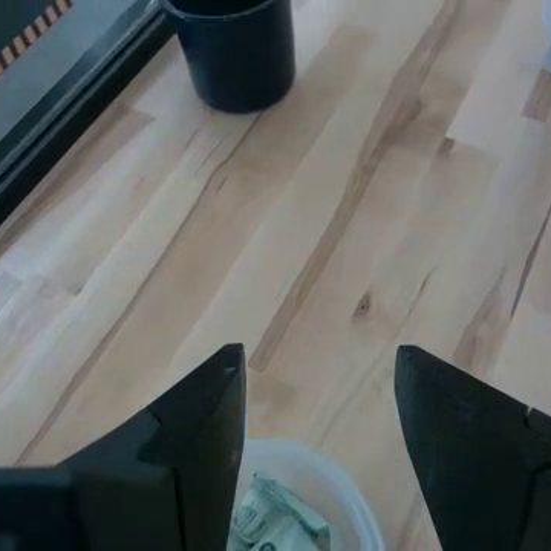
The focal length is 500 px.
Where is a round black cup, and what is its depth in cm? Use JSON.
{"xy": [233, 31], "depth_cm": 34.2}
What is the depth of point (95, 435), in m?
0.295
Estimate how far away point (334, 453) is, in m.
0.275
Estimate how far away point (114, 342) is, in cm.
32.3
